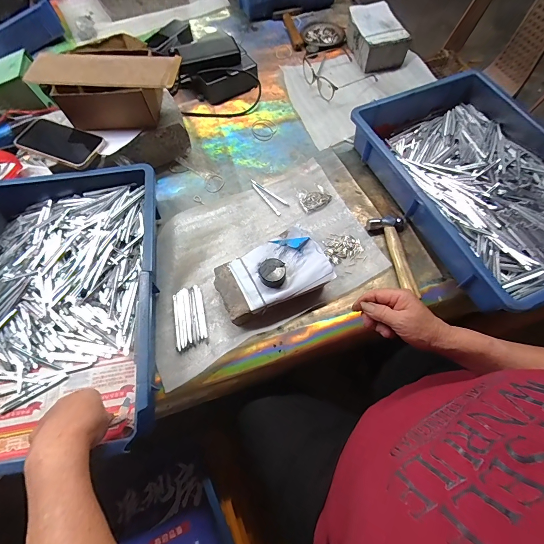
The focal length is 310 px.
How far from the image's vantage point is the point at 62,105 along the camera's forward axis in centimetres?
50.4

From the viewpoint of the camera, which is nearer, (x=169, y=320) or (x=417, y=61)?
(x=169, y=320)

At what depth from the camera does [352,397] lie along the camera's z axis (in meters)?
0.518

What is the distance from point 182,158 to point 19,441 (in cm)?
50.8

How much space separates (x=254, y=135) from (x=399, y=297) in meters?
0.456

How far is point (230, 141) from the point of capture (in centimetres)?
63.9

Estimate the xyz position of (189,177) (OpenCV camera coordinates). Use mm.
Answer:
(-161, -184, 599)

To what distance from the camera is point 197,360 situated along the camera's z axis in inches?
17.46

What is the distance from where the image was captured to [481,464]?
220 millimetres

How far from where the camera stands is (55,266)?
1.555 feet

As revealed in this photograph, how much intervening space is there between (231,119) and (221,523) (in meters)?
0.774

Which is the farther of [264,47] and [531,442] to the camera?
[264,47]

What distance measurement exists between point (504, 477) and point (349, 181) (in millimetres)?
496

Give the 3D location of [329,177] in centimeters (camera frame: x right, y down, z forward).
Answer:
(11.1, -18.2, 59.5)

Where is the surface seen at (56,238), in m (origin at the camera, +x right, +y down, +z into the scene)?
(-0.348, -0.054, 0.497)

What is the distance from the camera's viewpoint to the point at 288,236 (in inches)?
19.21

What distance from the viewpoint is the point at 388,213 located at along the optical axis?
0.552 meters

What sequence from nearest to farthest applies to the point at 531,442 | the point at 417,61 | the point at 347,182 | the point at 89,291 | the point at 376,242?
the point at 531,442
the point at 89,291
the point at 376,242
the point at 347,182
the point at 417,61

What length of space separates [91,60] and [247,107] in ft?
0.986

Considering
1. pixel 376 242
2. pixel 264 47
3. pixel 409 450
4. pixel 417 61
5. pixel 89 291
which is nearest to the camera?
pixel 409 450

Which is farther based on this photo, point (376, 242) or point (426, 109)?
point (426, 109)

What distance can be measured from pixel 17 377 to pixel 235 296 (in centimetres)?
32.3

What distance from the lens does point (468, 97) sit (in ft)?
1.960
